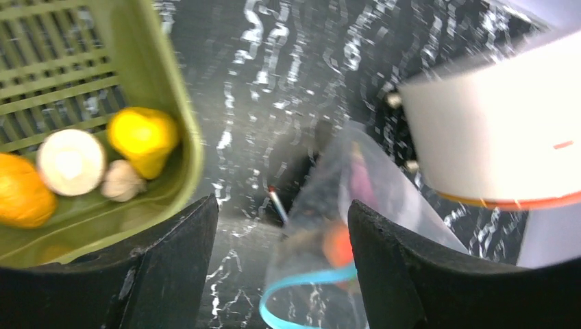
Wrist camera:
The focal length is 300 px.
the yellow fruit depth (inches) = 12.5
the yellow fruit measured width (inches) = 2.9
